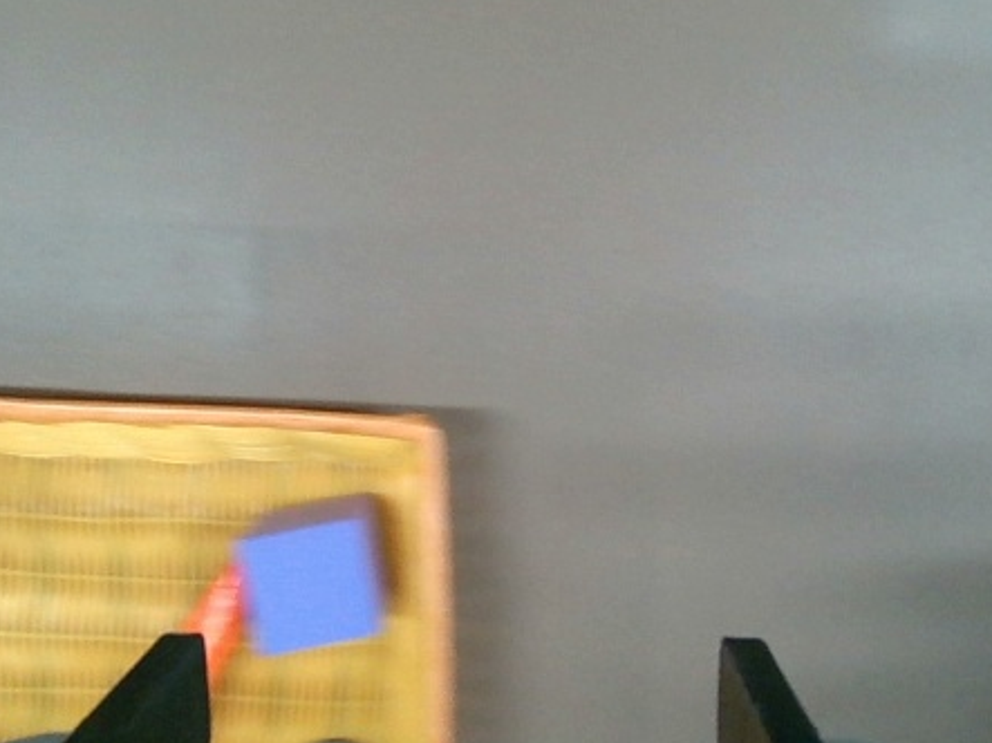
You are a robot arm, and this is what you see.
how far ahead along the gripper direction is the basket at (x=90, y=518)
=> 318 millimetres.
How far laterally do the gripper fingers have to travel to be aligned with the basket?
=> Left 231 millimetres.
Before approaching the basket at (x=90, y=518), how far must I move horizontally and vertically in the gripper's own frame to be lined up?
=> Left 231 millimetres; down 54 millimetres.
